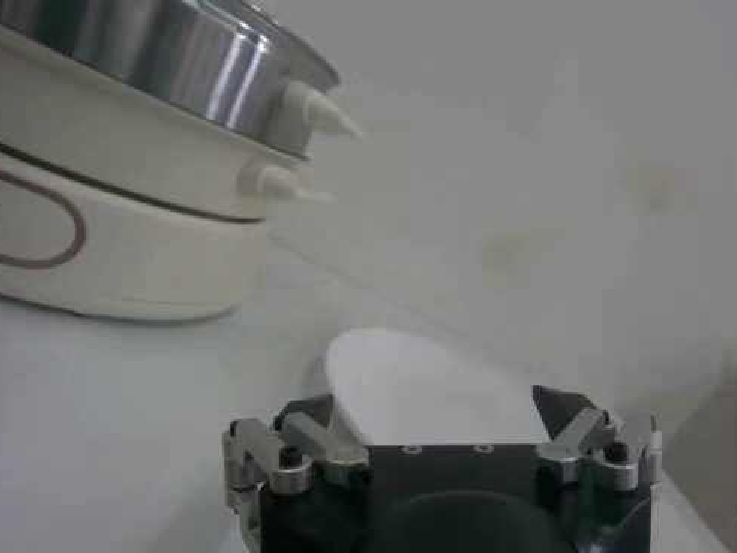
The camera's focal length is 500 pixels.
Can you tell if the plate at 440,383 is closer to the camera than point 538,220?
Yes
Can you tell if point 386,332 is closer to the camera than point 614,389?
Yes
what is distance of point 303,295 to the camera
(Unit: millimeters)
589 millimetres
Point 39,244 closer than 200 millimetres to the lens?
No
